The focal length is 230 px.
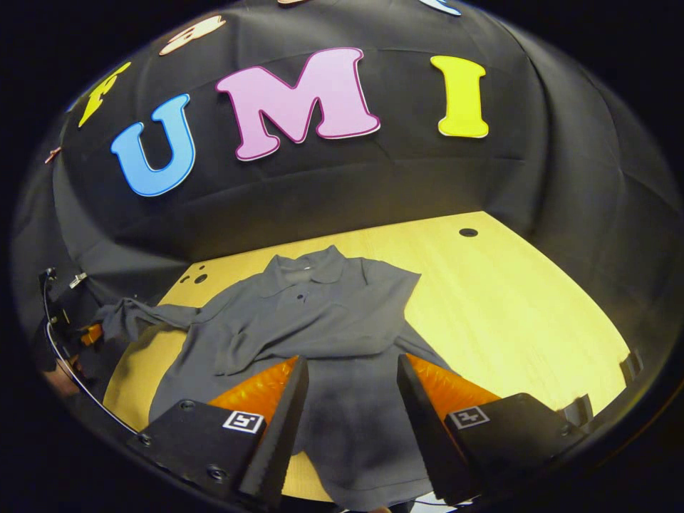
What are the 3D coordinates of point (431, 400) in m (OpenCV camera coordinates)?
(0.042, 0.076, 0.081)

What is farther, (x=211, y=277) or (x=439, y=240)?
(x=211, y=277)

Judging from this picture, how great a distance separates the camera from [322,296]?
46.0 cm

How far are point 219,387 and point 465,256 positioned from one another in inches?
22.84

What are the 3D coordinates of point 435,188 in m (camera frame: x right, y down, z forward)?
(0.266, -0.222, 0.588)

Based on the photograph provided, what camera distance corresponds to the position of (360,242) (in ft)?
2.052

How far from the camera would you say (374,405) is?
0.229m

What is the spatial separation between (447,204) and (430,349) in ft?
1.684

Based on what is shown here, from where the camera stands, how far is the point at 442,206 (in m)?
0.633

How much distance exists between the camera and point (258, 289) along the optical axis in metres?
0.529

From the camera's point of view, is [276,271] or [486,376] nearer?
[486,376]

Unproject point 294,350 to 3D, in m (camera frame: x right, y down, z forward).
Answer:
(-0.075, 0.167, 0.324)

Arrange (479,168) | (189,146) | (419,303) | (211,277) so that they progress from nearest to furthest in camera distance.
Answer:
(419,303) < (189,146) < (479,168) < (211,277)

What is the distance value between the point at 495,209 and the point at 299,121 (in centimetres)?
65.8

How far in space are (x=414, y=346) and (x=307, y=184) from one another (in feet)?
1.615

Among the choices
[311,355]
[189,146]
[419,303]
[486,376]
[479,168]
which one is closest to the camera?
[486,376]

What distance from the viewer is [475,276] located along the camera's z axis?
399mm

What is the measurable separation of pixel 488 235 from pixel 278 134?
60.1 centimetres

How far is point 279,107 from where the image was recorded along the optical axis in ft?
1.327

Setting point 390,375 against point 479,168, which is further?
point 479,168

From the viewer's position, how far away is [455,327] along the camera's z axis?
0.312 meters

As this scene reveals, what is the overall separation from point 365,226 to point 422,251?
0.215 m

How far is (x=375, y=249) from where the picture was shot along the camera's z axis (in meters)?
0.578
